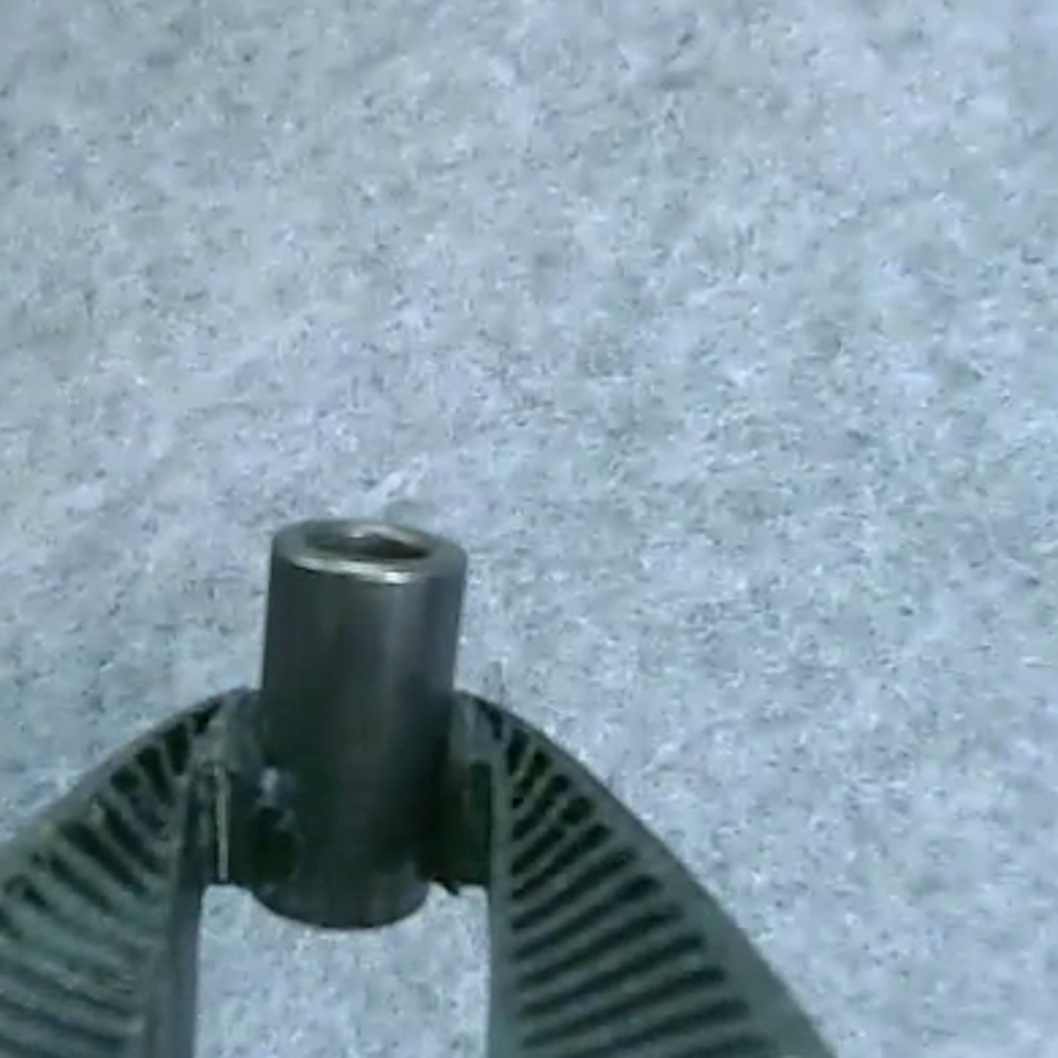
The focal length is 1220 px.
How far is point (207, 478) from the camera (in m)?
0.21
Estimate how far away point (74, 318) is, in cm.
22.7
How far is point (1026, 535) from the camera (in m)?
0.19
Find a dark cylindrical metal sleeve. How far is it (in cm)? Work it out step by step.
Pixel: (356, 709)
Endpoints: (259, 716), (448, 734)
Apparent size = √((448 - 259)² + (734 - 716)²) = 190 px
Physical size ≈ 1.9 cm
Distance = focal length × physical size / apparent size = 1220 × 1.9 / 190 = 12.2 cm
